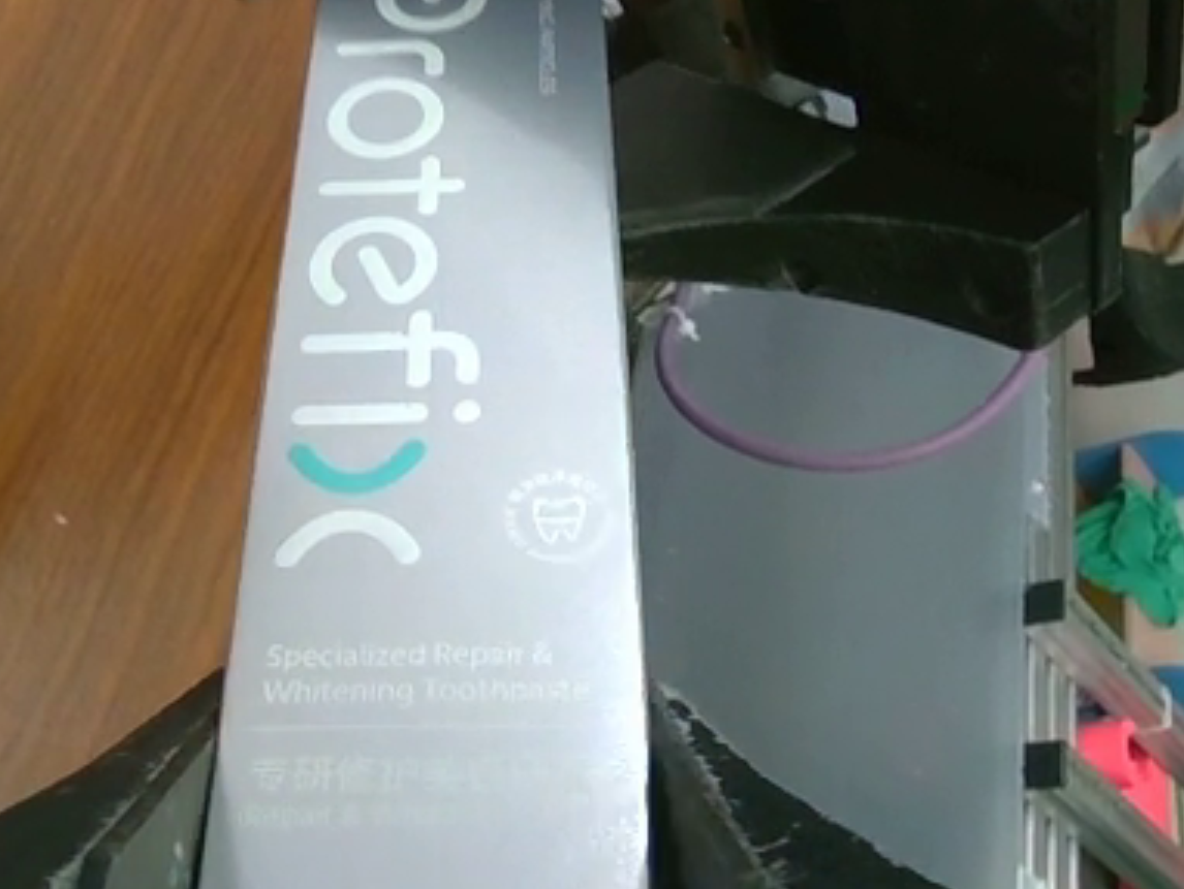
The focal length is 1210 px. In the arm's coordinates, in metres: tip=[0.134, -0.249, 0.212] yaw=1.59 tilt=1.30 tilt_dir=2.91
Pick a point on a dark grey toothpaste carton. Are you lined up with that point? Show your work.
Dark grey toothpaste carton: pixel (429, 512)
Where the gripper would land if lowered vertically: (442, 689)
Gap right in the image ≈ -0.016 m
Gap up in the image ≈ 0.015 m
Image right, in the arm's axes = (cos(yaw), sin(yaw)) = (cos(1.59), sin(1.59)) = (-0.019, 1.000)
Image up, in the arm's axes = (-sin(yaw), cos(yaw)) = (-1.000, -0.019)
Move = gap right * image right + gap up * image up = -0.016 * (-0.019, 1.000) + 0.015 * (-1.000, -0.019) = (-0.015, -0.016) m
Goal = tip + move = (0.134, -0.249) + (-0.015, -0.016) = (0.119, -0.265) m
Length of the move = sqrt((-0.015)^2 + (-0.016)^2) = 0.022 m
Lined up (within 0.02 m)? 0.022 >= 0.02, so no
